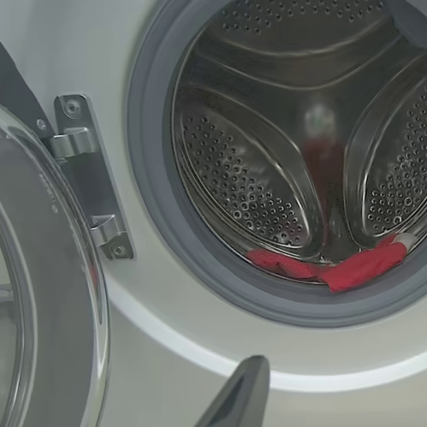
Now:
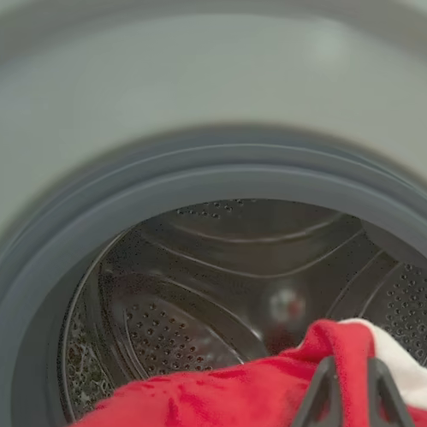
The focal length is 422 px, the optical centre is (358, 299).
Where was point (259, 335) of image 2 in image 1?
[298, 148]
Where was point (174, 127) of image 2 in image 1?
out of view
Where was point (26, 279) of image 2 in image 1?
[169, 34]
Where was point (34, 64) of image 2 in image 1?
out of view
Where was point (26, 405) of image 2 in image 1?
[165, 134]
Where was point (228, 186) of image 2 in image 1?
out of view
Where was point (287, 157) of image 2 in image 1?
out of view
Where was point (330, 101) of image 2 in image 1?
out of view
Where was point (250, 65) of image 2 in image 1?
out of view
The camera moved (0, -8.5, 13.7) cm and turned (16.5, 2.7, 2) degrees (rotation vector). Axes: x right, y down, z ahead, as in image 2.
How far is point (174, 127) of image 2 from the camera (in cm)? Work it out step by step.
In image 1: out of view, so can't triangulate
Depth by eye ≈ 19.0 cm
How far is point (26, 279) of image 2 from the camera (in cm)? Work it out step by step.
In image 1: (169, 34)
Lens distortion: too large to triangulate
Depth by eye ≈ 19.4 cm
